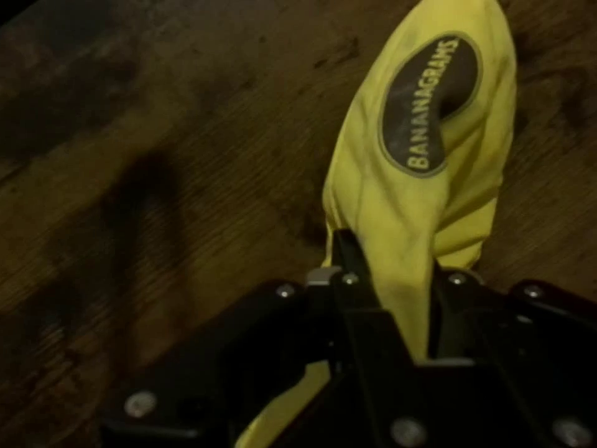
What's the depth of the spot at [403, 190] in this frame, in centimeters? Digits only.
Answer:
14.2
Quick check: how far is the spot at [91, 28] from the soft yellow cloth pouch @ [409, 198], in centimeters? Digits only.
Answer:
14.9
What's the distance to the soft yellow cloth pouch @ [409, 198] from the camera position, in centimeters? Digits only.
Answer:
14.2
Depth-wise, which is further back, the spot at [91, 28] or the spot at [517, 292]?
Answer:
spot at [91, 28]
Which is nearer to us in this shot, the spot at [71, 30] or the spot at [409, 315]?
Answer:
spot at [409, 315]
Estimate how far from the lens the spot at [102, 37] is. Give it in centimeters. Digits only.
Answer:
19.0
Is the spot at [391, 376] nearer than 10 centimetres to the camera or not? Reply YES or NO.
Answer:
YES
The spot at [102, 37] from the spot at [391, 376], distance, in centimeters? Digits only.
Answer:
18.0
